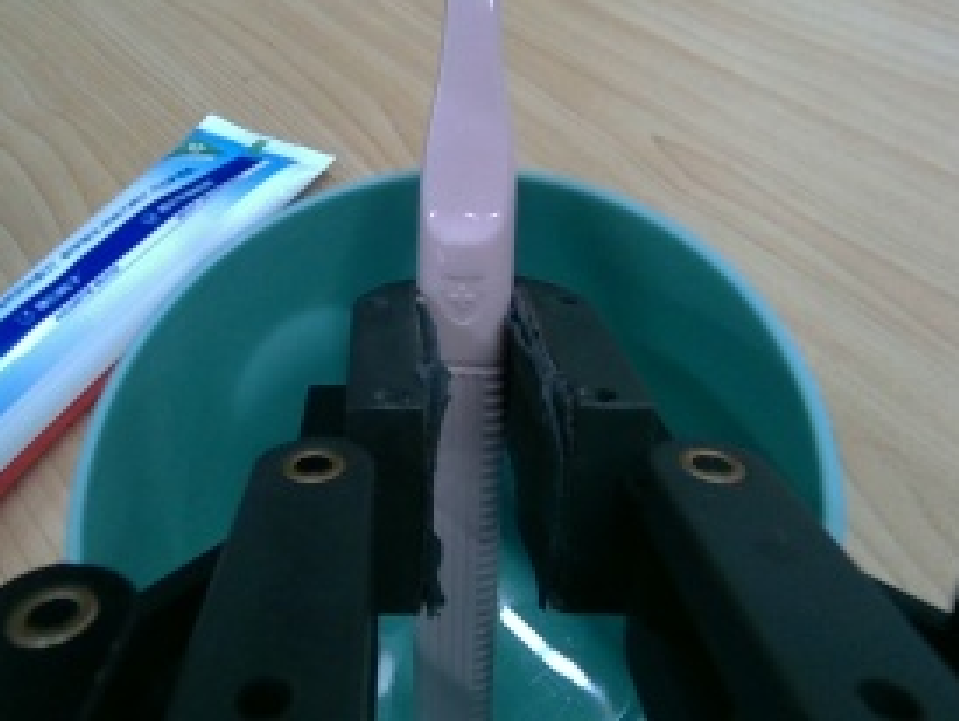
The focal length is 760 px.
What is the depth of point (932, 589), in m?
0.162
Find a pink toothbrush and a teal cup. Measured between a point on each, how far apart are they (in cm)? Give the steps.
Pink toothbrush: pixel (467, 183), depth ≈ 9.6 cm
Teal cup: pixel (243, 344), depth ≈ 11.8 cm
Difference across the image ≈ 3.9 cm
Depth difference = 11.8 − 9.6 = 2.2 cm
Straight-line distance = √(difference across the image² + depth difference²) = √(3.9² + 2.2²) = 4.5 cm
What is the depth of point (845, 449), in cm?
18.3
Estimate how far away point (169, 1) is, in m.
0.358
